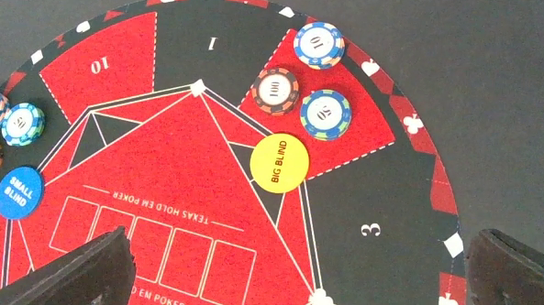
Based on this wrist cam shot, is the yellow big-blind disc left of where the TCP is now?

Yes

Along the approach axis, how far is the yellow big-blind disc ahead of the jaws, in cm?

17.9 centimetres

